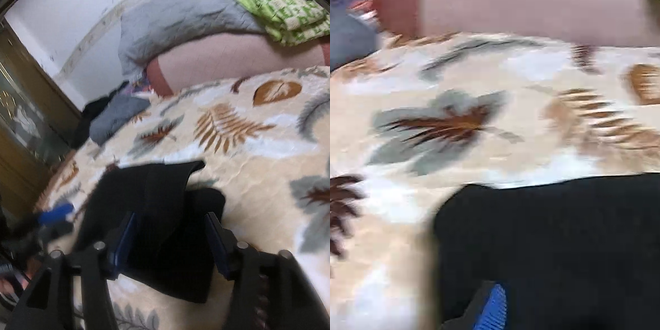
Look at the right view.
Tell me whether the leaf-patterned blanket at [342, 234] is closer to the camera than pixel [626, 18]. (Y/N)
Y.

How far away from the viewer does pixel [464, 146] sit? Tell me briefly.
Looks like 334 mm.

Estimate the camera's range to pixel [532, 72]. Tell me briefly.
That's 458 mm.

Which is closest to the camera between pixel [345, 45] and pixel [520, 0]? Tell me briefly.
The closer one is pixel [345, 45].

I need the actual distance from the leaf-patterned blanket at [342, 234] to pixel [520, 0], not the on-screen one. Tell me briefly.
About 486 mm.

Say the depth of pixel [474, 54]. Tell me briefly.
Depth: 491 mm.

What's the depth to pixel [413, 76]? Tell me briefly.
439 mm, roughly.

